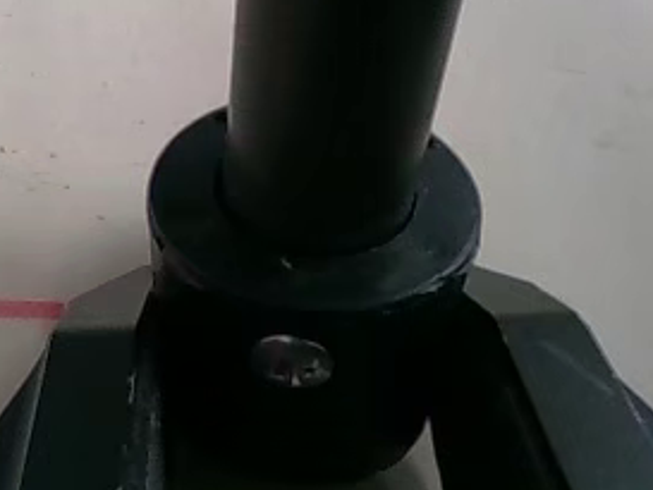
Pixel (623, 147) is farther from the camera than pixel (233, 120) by 3.0 inches.
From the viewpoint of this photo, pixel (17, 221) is 4.7 inches away.
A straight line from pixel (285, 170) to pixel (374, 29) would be 0.5 inches long.
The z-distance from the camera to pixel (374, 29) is 2.5 inches.
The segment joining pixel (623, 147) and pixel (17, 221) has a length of 3.7 inches.
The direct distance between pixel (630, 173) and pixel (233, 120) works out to 3.6 inches.
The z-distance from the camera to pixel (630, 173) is 5.8 inches.
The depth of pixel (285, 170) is 2.8 inches.
